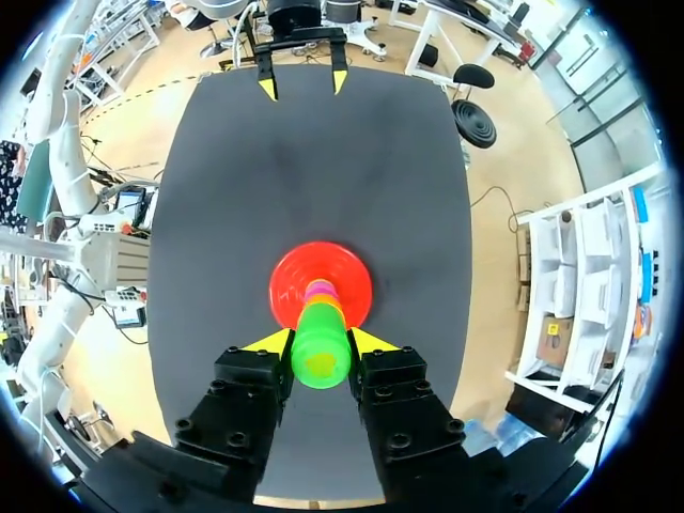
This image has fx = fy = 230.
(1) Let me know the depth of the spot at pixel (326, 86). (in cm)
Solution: 42.4 cm.
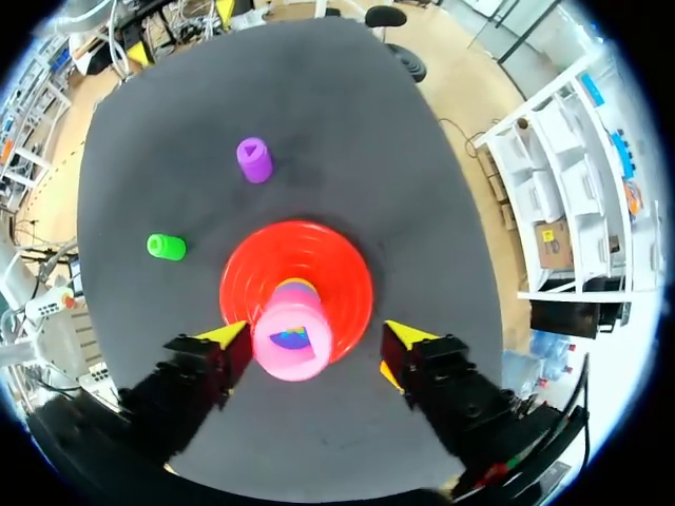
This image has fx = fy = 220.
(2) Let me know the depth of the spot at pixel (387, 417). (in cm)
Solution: 24.0 cm.
